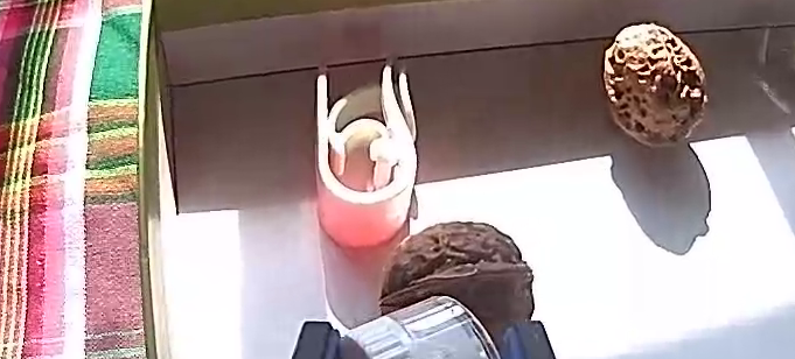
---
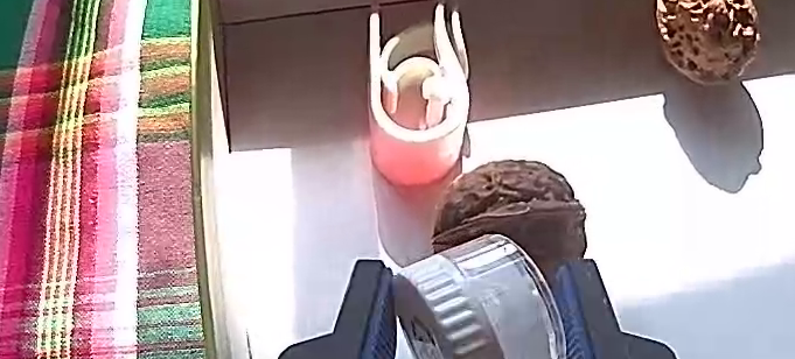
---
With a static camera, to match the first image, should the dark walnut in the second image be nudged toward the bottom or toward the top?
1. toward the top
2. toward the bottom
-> 2.
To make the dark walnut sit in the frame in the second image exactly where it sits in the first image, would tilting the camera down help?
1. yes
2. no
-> 2.
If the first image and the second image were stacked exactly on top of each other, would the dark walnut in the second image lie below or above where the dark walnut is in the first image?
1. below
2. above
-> 2.
